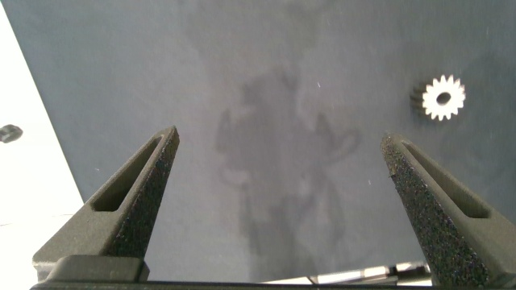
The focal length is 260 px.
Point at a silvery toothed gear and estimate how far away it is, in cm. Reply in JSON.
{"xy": [438, 99], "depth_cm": 27.4}
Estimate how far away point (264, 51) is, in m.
0.284
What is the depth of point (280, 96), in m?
0.296
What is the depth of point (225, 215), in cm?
33.7
